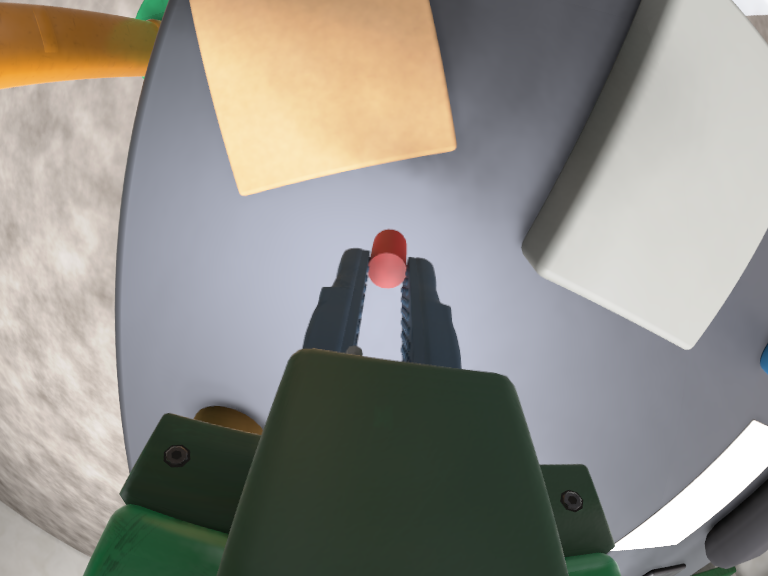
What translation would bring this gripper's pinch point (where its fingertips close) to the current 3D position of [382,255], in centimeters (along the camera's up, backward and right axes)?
(0.6, 1.2, -0.2)

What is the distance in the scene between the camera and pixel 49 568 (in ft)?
8.728

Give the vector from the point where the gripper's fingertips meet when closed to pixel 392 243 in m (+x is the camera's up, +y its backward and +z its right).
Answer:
(0.011, 0.003, 0.003)

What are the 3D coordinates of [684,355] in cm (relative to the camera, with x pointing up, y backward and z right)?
(-6.8, -30.7, 30.3)

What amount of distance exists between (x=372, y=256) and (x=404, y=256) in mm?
14

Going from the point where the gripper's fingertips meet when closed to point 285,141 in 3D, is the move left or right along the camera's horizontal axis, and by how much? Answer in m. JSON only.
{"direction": "left", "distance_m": 0.060}

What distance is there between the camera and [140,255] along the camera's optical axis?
0.264m

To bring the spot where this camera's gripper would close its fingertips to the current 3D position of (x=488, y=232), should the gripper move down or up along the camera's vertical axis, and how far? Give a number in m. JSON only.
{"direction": "up", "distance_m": 0.030}

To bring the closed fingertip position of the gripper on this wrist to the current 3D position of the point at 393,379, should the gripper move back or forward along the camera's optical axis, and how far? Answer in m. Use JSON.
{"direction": "back", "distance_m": 0.121}

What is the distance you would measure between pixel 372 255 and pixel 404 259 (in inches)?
0.53

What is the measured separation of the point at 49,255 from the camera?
118.6cm

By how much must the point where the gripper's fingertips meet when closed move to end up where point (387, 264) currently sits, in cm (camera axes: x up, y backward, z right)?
(0.2, 1.1, 0.0)

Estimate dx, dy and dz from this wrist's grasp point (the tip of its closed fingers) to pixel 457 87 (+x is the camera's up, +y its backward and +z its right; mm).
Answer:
(113, -42, 43)

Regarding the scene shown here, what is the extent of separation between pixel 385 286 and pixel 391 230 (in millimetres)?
32

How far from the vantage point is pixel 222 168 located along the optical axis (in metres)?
0.235

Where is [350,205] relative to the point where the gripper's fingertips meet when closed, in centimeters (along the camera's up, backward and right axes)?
(4.6, -7.9, -2.3)

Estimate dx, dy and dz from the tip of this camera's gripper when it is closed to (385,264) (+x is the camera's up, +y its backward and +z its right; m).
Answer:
(0.002, 0.011, 0.000)

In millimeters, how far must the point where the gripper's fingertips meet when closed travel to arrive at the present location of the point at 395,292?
109

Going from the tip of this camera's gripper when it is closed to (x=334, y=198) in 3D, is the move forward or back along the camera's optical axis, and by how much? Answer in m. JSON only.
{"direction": "forward", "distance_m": 0.076}

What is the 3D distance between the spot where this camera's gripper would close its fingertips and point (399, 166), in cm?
9.6
